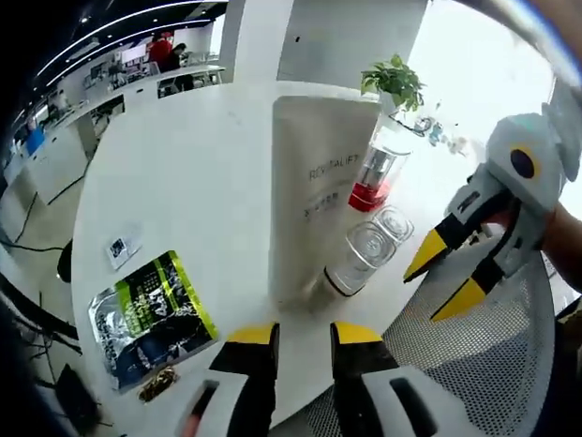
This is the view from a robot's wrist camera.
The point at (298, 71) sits two hundred sixty-three centimetres from the camera.
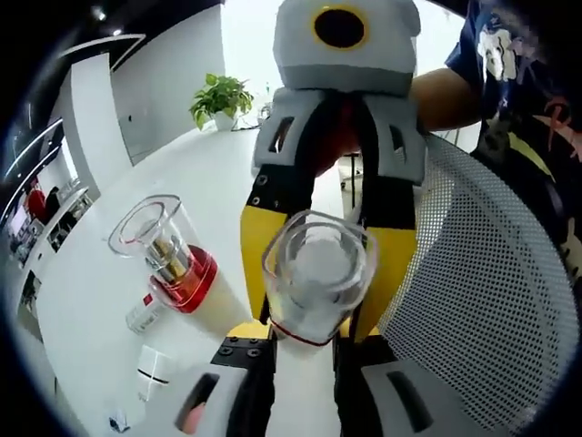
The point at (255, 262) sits seven centimetres from the camera.
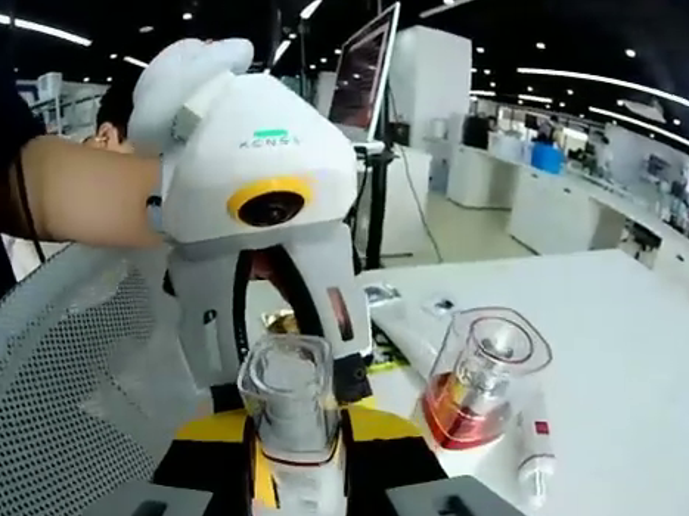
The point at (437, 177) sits three hundred ninety-three centimetres from the camera.
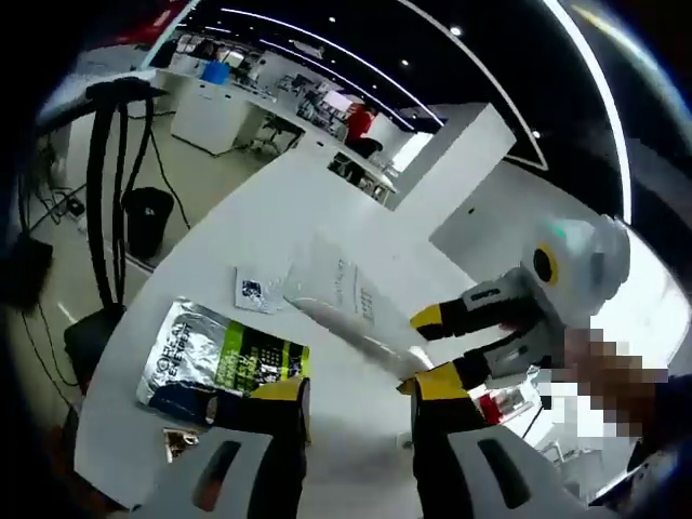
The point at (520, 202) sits two hundred forty-nine centimetres from the camera.
